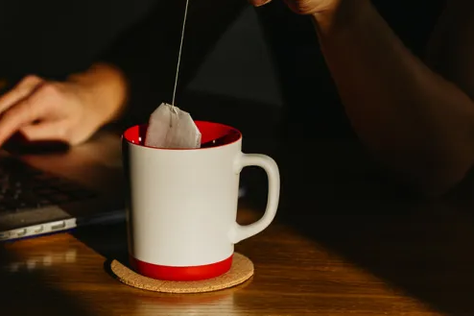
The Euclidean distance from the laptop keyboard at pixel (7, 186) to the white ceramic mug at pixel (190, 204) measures 240 millimeters.
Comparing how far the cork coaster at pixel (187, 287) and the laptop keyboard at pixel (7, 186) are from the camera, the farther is the laptop keyboard.
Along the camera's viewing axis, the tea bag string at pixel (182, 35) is 958 millimeters out.
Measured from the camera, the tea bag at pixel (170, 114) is 935 millimeters away.
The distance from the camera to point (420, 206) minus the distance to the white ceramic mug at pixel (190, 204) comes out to 207 millimeters.
